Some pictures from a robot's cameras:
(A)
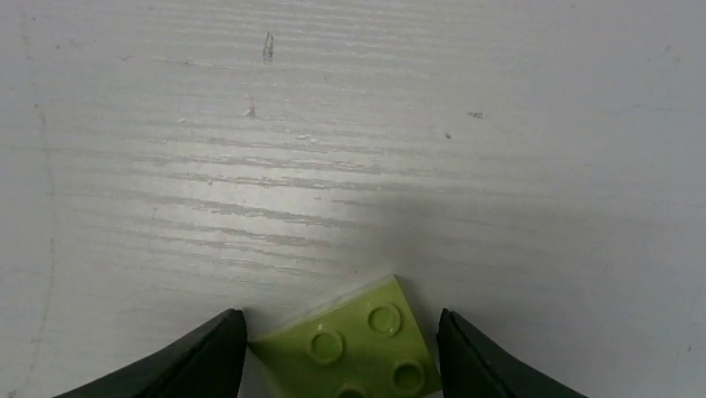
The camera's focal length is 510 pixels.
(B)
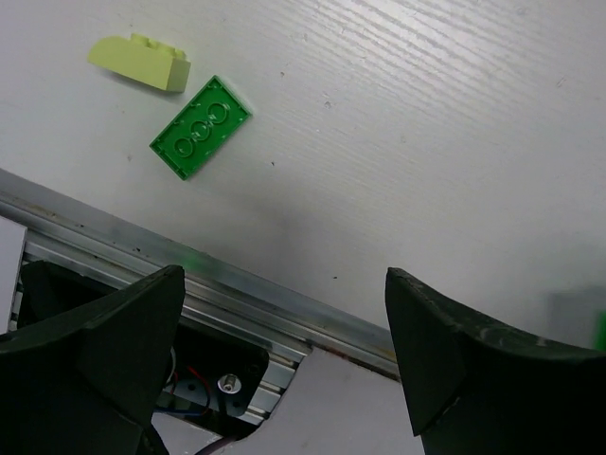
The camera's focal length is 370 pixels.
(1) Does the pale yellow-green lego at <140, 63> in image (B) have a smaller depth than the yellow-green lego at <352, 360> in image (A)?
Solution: no
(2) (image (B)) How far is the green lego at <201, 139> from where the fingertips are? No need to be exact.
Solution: roughly 13 cm
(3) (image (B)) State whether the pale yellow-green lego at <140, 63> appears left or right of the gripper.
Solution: left
